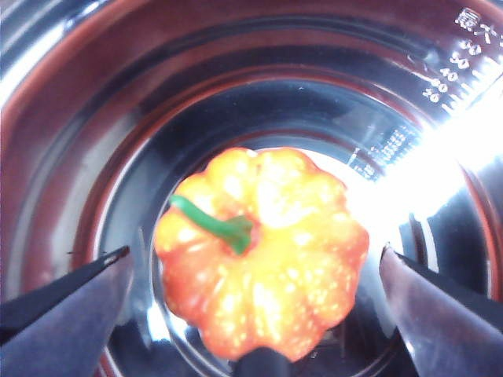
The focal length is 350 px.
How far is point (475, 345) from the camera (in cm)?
8.4
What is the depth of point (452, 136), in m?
0.159
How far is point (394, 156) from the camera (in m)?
0.181
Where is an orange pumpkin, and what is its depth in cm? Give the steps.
Position in the image: (263, 251)
Endpoints: (188, 176), (333, 325)
Span in the image = sqrt((333 - 188)^2 + (325 - 176)^2) = 208 px
Real span ≈ 6.9 cm
Depth = focal length * real span / span in the image = 350 * 6.9 / 208 = 11.6 cm
